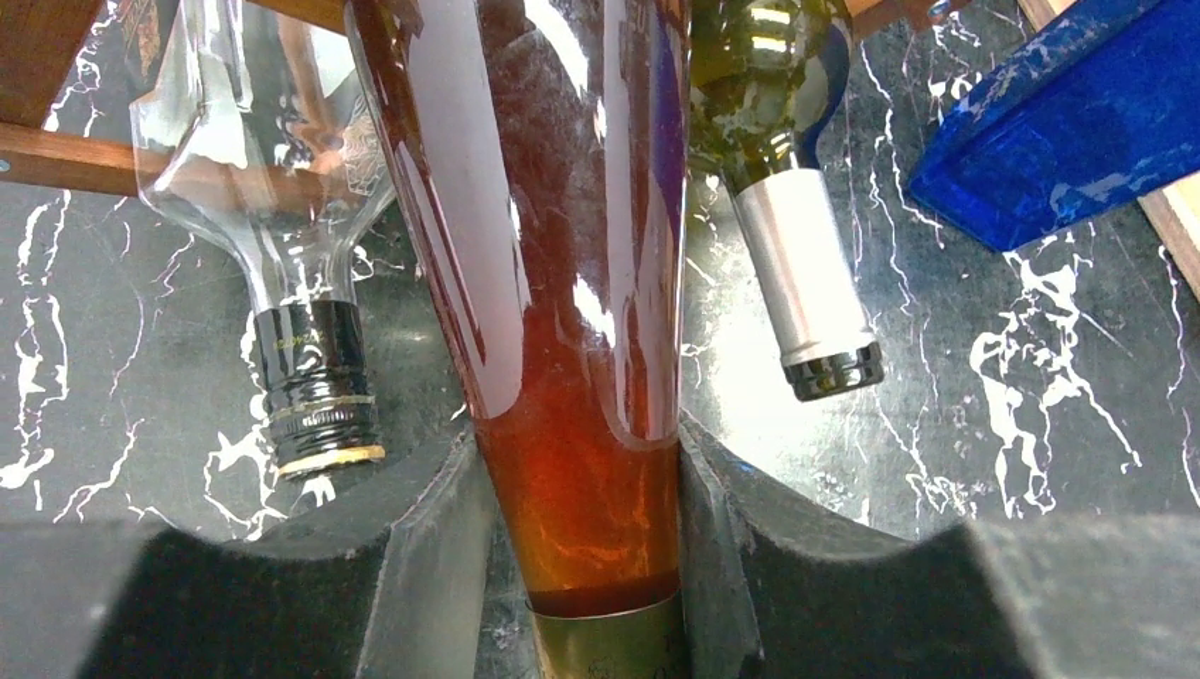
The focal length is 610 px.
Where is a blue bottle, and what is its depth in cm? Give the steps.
Pixel: (1069, 135)
Endpoints: (1032, 40), (1101, 211)
Size in the image = √((1101 - 1032)² + (211 - 40)²) = 184 px
Actual size ≈ 7.3 cm
Distance = focal length × actual size / size in the image = 610 × 7.3 / 184 = 24.2 cm
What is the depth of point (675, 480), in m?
0.121
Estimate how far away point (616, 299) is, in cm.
10.6
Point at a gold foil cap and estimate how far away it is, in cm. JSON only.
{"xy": [627, 644], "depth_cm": 11.7}
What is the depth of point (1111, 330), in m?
0.287
